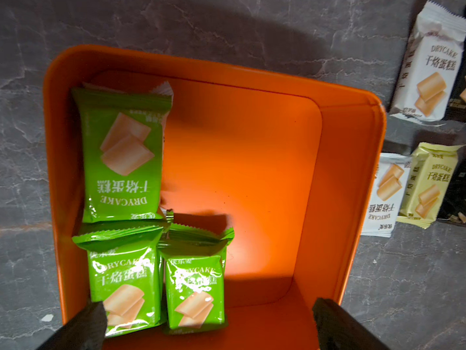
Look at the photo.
(1) Suppose a calibration error shifted a marker from the white packet at column 432, row 61 to the green packet at column 122, row 120. In which direction is the shift, right or left?
Solution: Left.
(2) Cutting away the image from the top down, is the pale yellow packet at column 434, row 162 gone before the white packet at column 432, row 61?
Solution: No.
(3) If the image were flipped top-to-bottom, would the pale yellow packet at column 434, row 162 lie to the left or right of the green packet at column 122, row 120?
Solution: Right.
(4) If a robot cleared objects in order of distance from the camera, nearest first, would the white packet at column 432, row 61 be cleared before the green packet at column 122, row 120?
Solution: No.
